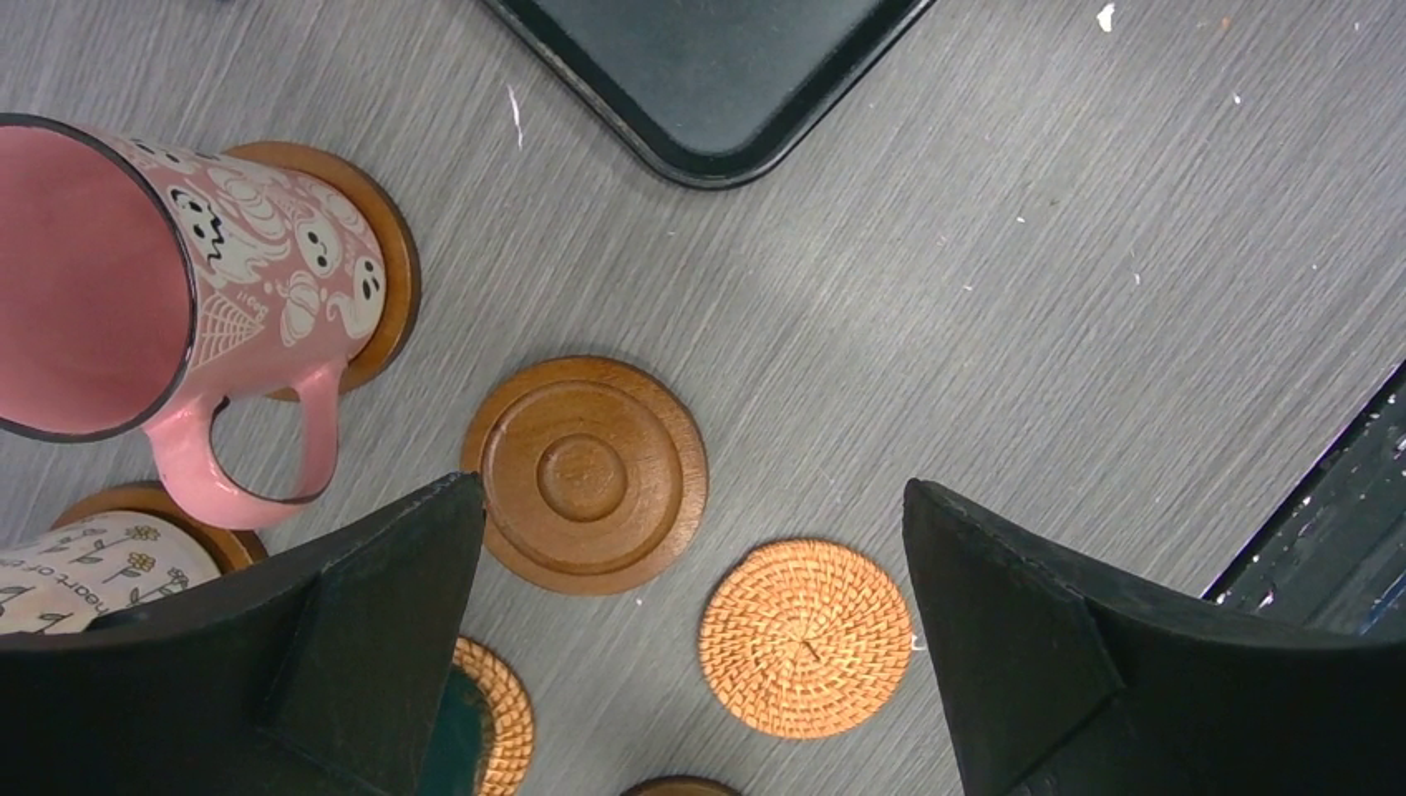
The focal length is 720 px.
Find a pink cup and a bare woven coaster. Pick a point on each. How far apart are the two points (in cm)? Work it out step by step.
Pink cup: pixel (193, 269), depth ~ 18.8 cm
Bare woven coaster: pixel (808, 626), depth ~ 33.2 cm
Gap in the image plane ~ 23.1 cm
Depth gap = 33.2 - 18.8 = 14.4 cm
Distance = sqrt(gap in the image plane**2 + depth gap**2) = sqrt(23.1**2 + 14.4**2) = 27.2 cm
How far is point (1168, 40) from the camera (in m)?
0.283
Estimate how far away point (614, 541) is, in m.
0.322
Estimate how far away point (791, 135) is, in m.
0.273
